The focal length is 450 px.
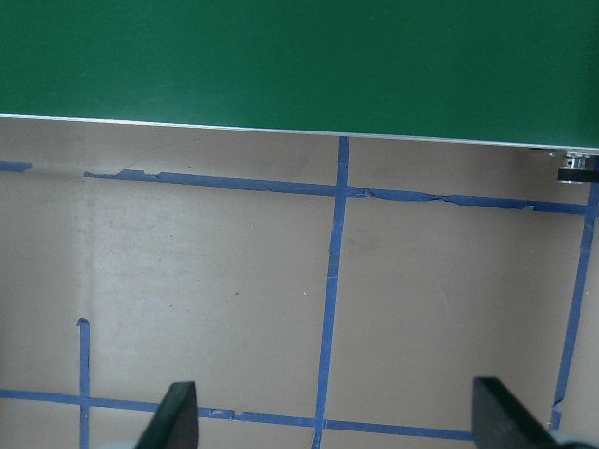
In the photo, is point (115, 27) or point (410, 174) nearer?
point (115, 27)

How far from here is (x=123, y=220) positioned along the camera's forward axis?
0.452m

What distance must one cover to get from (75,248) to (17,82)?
0.557 ft

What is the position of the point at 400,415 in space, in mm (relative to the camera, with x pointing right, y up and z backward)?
(106, -200, -474)

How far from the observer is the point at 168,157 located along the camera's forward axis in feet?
1.444

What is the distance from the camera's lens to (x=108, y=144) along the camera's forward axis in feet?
1.445

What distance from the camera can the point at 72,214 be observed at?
45.3cm

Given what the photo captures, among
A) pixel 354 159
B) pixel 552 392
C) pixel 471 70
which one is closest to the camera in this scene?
pixel 471 70

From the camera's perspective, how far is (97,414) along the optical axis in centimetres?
48.6

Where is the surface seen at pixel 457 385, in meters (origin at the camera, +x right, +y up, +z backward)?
(0.163, -0.166, -0.467)

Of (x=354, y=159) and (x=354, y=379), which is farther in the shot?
(x=354, y=379)

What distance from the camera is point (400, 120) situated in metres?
0.353

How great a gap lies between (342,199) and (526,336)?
233 mm

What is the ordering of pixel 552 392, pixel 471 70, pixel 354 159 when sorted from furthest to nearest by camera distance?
1. pixel 552 392
2. pixel 354 159
3. pixel 471 70

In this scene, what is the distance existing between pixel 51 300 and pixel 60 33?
0.868 feet

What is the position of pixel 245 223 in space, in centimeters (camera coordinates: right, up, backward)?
(-5.3, 0.1, -44.8)

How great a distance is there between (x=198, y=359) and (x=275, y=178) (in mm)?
206

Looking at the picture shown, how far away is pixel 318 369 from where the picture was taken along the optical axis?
1.540 ft

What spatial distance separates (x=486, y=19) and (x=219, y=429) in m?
0.460

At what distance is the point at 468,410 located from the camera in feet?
1.545

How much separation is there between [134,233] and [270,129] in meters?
0.191

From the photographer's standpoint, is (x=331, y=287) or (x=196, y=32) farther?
(x=331, y=287)

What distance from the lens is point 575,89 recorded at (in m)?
0.347
